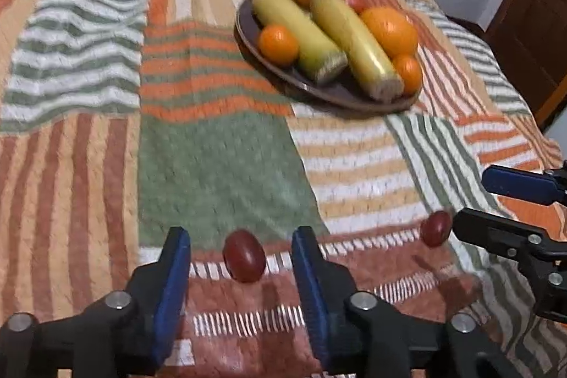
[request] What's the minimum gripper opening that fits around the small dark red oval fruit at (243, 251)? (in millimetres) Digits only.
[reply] 20
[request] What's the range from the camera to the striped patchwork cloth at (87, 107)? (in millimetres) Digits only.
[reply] 218
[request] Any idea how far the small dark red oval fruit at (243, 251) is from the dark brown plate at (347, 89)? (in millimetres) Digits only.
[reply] 184
